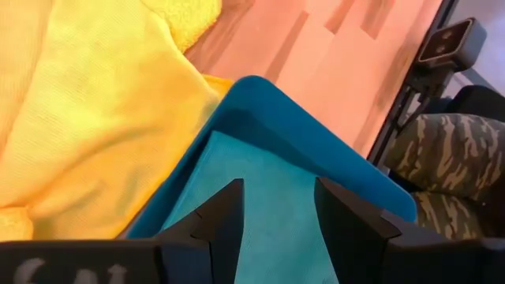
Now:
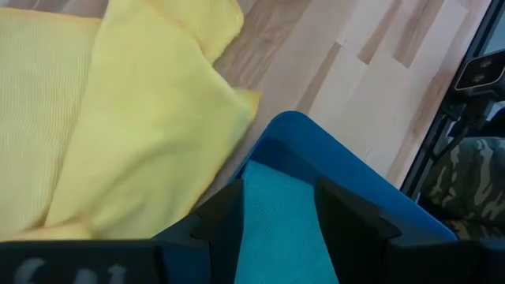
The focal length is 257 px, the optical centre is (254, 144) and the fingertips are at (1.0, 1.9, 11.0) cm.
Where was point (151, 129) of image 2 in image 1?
[109, 116]
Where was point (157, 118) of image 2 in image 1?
[116, 105]
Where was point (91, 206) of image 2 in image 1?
[35, 193]
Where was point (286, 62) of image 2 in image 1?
[253, 29]
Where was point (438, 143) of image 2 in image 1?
[402, 114]
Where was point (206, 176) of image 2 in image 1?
[170, 161]
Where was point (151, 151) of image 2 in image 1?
[107, 136]
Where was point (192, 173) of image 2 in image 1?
[153, 158]
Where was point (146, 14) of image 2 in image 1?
out of view
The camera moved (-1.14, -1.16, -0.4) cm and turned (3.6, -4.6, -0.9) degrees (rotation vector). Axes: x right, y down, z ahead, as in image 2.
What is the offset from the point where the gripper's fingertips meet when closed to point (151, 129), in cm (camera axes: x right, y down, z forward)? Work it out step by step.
Match in image 1: (109, 116)
Lens distortion: too large to triangulate
Depth ≈ 21.2 cm
Right of the camera = (x - centre x) * depth / focal length = (151 - 254) * 21.2 / 257 = -8.5 cm
Down from the camera = (y - centre y) * depth / focal length = (129 - 144) * 21.2 / 257 = -1.2 cm
Offset = (right, down, depth) - fingertips = (-8.5, -1.2, 21.2) - (1.0, 1.9, 11.0) = (-9.5, -3.1, 10.2) cm
Between the fingers? no
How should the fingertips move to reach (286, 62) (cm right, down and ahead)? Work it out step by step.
Match in image 1: (253, 29)
Lens distortion: small, but the parallax is too slight for a reliable depth
Depth ≈ 25.4 cm
Right of the camera = (x - centre x) * depth / focal length = (286 - 254) * 25.4 / 257 = 3.2 cm
Down from the camera = (y - centre y) * depth / focal length = (62 - 144) * 25.4 / 257 = -8.1 cm
Offset = (right, down, depth) - fingertips = (3.2, -8.1, 25.4) - (1.0, 1.9, 11.0) = (2.2, -10.0, 14.4) cm
Between the fingers? no
